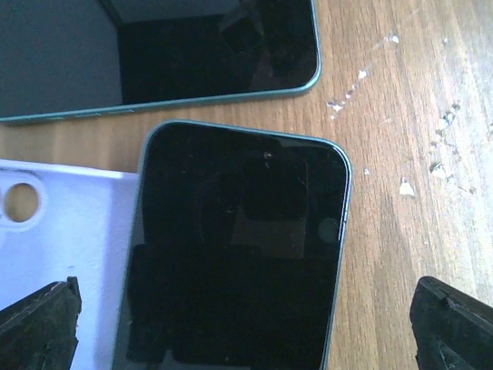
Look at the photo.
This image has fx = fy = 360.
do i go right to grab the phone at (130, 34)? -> No
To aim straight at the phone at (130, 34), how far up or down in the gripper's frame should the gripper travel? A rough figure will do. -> Up: 60 mm
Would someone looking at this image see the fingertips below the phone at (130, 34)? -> Yes
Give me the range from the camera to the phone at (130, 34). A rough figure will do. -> 152 mm
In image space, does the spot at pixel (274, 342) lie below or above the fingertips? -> Below
